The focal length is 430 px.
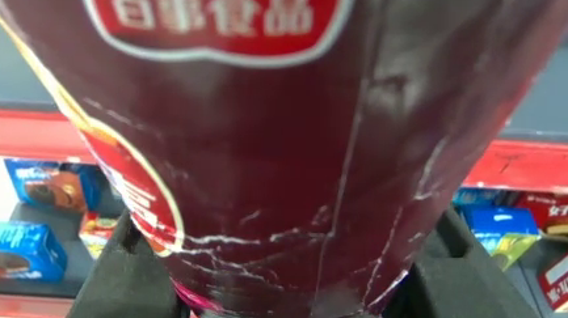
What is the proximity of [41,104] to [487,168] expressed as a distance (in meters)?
0.340

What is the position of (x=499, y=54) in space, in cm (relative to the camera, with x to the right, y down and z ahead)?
(1.9, -0.9, 4.0)

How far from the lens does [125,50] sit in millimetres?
36

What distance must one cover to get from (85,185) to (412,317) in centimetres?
59.6

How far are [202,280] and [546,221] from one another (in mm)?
779

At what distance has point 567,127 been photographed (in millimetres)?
368

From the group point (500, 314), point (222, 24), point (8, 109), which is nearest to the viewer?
point (222, 24)

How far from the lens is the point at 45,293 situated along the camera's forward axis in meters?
0.586

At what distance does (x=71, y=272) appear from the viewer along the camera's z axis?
617 mm

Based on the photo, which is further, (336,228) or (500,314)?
(500,314)

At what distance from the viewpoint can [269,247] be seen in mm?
57

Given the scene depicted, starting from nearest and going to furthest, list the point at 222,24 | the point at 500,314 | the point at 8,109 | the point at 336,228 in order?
1. the point at 222,24
2. the point at 336,228
3. the point at 500,314
4. the point at 8,109

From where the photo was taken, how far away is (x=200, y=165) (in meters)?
0.045

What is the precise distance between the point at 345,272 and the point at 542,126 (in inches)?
14.17

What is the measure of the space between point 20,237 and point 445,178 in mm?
665

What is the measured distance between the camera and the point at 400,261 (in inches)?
2.71

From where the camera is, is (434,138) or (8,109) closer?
(434,138)

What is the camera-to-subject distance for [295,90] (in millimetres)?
38

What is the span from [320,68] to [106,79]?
1.9 centimetres

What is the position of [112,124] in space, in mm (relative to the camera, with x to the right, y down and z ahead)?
(-18, -3, 43)

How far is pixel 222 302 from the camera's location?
7.2 cm

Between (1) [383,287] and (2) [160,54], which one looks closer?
(2) [160,54]

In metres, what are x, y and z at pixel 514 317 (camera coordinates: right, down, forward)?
(0.037, 0.026, 0.075)
